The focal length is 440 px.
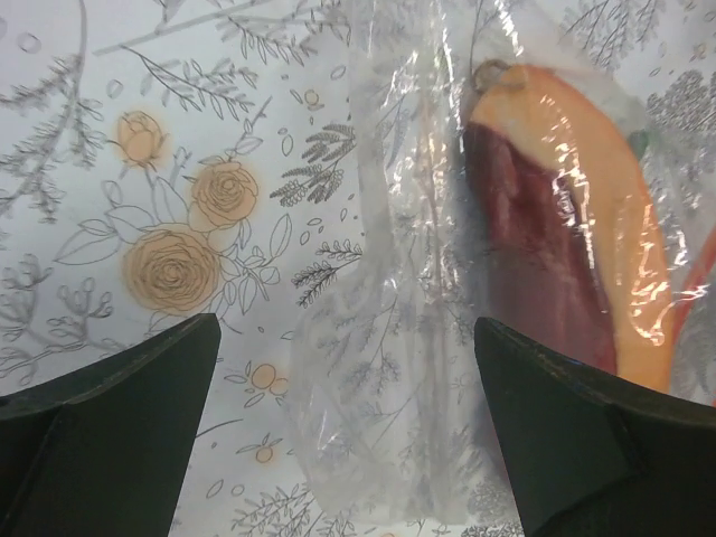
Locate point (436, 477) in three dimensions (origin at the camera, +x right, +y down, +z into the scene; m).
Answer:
(0.052, 0.120, 0.256)

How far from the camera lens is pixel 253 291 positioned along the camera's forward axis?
20.3 cm

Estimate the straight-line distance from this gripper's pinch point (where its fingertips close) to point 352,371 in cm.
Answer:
8.4

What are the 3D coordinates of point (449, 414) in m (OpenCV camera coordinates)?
(0.057, 0.081, 0.250)

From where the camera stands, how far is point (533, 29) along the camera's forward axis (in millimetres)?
218

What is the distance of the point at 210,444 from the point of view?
0.211 m

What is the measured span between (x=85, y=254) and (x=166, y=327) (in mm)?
44

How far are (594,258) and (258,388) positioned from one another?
0.168 metres

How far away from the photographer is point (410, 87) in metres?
0.206

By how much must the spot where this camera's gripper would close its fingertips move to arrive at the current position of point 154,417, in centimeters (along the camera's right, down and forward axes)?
(-4.4, 1.6, -4.7)

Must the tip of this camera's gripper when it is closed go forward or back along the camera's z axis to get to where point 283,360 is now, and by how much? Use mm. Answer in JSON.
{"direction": "forward", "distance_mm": 65}

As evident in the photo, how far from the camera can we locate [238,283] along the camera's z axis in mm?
200

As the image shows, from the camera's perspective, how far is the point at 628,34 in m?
0.235

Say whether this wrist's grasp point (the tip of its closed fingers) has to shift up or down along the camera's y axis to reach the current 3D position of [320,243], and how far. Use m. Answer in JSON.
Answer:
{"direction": "up", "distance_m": 0.032}

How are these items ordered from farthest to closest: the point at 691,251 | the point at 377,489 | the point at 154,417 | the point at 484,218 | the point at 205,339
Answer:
the point at 691,251, the point at 377,489, the point at 484,218, the point at 205,339, the point at 154,417

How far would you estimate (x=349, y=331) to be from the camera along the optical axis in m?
0.221

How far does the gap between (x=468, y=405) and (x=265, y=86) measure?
199 millimetres

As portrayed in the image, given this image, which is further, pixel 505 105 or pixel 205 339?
pixel 505 105

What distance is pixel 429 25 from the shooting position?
0.664ft

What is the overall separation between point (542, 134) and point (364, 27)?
9.3 centimetres

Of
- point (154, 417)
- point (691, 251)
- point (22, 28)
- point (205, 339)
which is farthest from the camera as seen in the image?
point (691, 251)

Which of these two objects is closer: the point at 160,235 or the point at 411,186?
the point at 160,235

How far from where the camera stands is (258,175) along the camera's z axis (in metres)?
0.193

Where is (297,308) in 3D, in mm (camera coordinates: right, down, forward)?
(-25, 17, 211)

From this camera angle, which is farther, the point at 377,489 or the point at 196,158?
the point at 377,489

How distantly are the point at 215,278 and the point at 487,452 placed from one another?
0.626 feet
